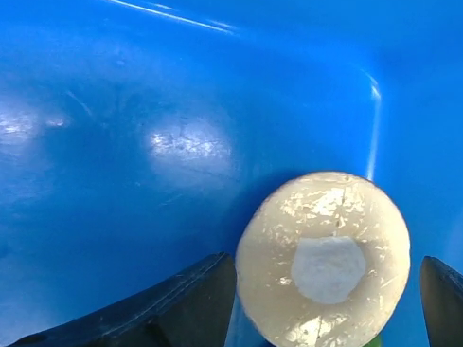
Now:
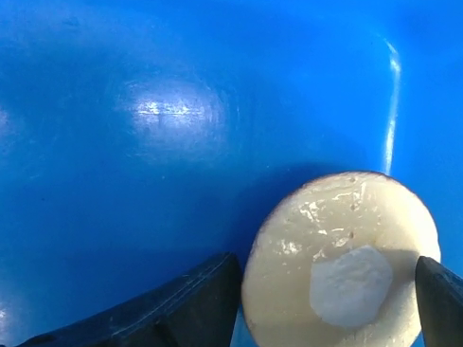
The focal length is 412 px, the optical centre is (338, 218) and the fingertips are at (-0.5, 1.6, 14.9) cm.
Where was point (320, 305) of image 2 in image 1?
[303, 284]
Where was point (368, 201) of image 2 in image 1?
[347, 197]
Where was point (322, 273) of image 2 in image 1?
[305, 254]
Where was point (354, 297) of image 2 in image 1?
[333, 279]
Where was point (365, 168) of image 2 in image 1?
[347, 171]
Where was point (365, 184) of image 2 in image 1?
[345, 183]
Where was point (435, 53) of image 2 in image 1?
[407, 83]
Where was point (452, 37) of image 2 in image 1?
[419, 70]
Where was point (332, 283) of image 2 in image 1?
[314, 266]
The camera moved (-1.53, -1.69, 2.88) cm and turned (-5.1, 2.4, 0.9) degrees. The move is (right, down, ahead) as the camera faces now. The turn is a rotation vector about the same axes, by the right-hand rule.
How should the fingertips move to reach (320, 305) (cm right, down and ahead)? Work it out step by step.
Match in image 1: (303, 284)
Lens distortion: small
Corrected for the turn = (303, 284) rotated by (5.1, -2.4, -0.9) degrees = (287, 248)
Disparity in y = 248 - 305 = -57 px
Pixels from centre = 248 - 218 = 30 px
Depth = (focal length * move down - pixels from centre * move ahead) / disparity = (412 * (-1.69) - 30 * 2.88) / (-57) = (-696.28 - 86.4) / (-57) = -782.68 / (-57) = 13.7 cm
Right of the camera = (x - centre x) * depth / focal length = (320 - 338) * 13.7 / 412 = -0.6 cm
Down from the camera = (y - centre y) * depth / focal length = (305 - 218) * 13.7 / 412 = 2.9 cm
Offset = (right, down, depth) - fingertips = (-0.6, 2.9, 13.7) - (-0.5, 1.6, 14.9) = (-0.1, 1.3, -1.2) cm
Would closing now pinch that exact spot? yes
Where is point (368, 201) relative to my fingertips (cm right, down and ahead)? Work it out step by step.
Match in image 1: (347, 197)
Lens distortion: small
Corrected for the turn = (347, 197) rotated by (5.1, -2.4, -0.9) degrees = (329, 160)
Disparity in y = 160 - 201 = -41 px
Pixels from centre = 160 - 218 = -58 px
Depth = (focal length * move down - pixels from centre * move ahead) / disparity = (412 * (-1.69) - (-58) * 2.88) / (-41) = (-696.28 - (-167.04)) / (-41) = -529.24 / (-41) = 12.9 cm
Right of the camera = (x - centre x) * depth / focal length = (368 - 338) * 12.9 / 412 = 0.9 cm
Down from the camera = (y - centre y) * depth / focal length = (201 - 218) * 12.9 / 412 = -0.5 cm
Offset = (right, down, depth) - fingertips = (0.9, -0.5, 12.9) - (-0.5, 1.6, 14.9) = (1.4, -2.1, -2.0) cm
Would closing now pinch that exact spot? no
